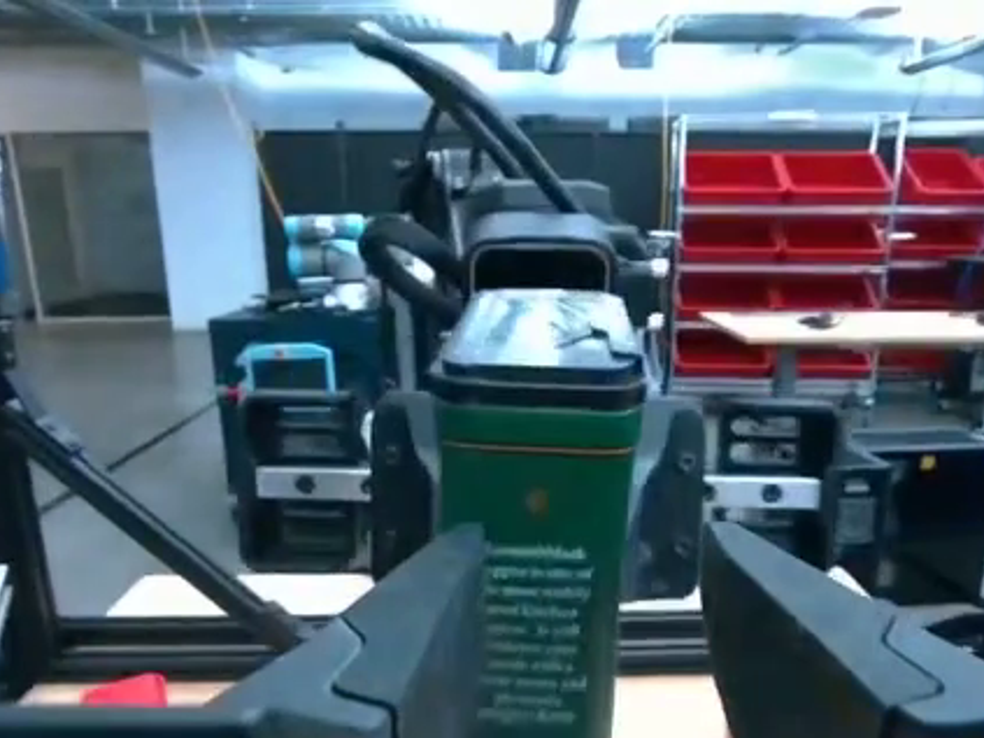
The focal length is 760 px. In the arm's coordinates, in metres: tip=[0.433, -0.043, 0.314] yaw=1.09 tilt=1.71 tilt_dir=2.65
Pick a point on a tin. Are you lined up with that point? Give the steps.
Tin: at (543, 536)
Going straight down, the gripper lands at: (594, 588)
Error right in the image ≈ -0.008 m
Error up in the image ≈ 0.002 m
Image right, in the arm's axes = (cos(yaw), sin(yaw)) = (cos(1.09), sin(1.09)) = (0.462, 0.887)
Image up, in the arm's axes = (-sin(yaw), cos(yaw)) = (-0.887, 0.462)
Move = error right × image right + error up × image up = -0.008 × (0.462, 0.887) + 0.002 × (-0.887, 0.462) = (-0.005, -0.006) m
New position = tip + move = (0.433, -0.043) + (-0.005, -0.006) = (0.428, -0.049) m
Distance to move = √((-0.005)² + (-0.006)²) = 0.008 m
Lined up (within 0.02 m)? 0.008 < 0.02, so yes
